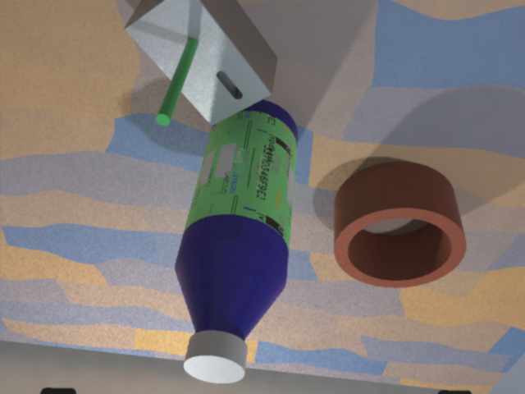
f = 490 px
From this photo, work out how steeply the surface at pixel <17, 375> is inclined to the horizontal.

90°.

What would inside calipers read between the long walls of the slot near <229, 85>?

0.6 centimeters.

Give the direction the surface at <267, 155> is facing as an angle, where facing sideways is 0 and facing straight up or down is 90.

0°.

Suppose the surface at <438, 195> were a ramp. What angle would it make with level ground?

90°.

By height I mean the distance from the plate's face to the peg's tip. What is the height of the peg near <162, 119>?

6.9 centimeters.

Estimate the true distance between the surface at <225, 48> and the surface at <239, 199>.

8.3 centimeters.

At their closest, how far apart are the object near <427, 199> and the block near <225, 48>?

11.4 centimeters.

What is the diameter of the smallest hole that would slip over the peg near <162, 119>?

0.6 centimeters.

